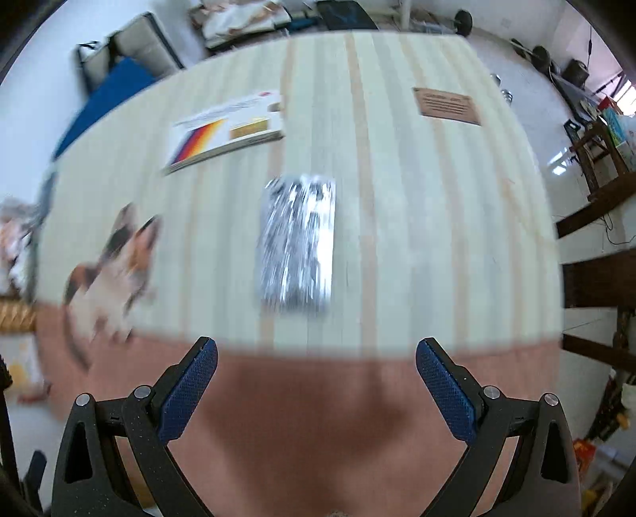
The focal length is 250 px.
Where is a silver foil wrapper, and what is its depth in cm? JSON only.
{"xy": [297, 243], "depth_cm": 21.3}
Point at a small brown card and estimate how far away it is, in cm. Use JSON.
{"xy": [447, 105], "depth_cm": 20.8}
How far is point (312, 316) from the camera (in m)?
0.205
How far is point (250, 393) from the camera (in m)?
0.204
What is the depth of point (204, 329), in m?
0.218
